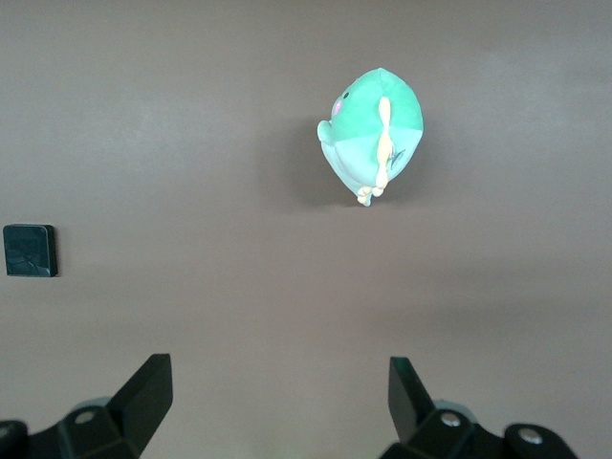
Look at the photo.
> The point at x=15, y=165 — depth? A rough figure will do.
58 centimeters
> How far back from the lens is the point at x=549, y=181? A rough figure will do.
57 centimeters
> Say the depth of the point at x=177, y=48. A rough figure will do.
55 centimeters
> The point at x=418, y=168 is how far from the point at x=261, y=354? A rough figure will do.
39 centimeters
